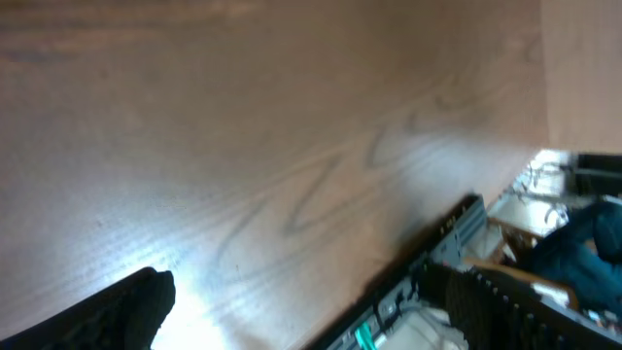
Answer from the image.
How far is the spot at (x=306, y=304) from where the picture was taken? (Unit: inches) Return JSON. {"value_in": 15}
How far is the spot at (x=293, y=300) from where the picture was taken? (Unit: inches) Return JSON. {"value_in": 15}
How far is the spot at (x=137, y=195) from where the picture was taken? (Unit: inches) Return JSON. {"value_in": 10}
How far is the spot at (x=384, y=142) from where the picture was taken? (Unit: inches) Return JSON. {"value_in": 17}
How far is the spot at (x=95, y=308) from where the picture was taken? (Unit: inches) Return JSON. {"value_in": 3}
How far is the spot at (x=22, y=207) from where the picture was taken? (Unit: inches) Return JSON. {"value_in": 9}
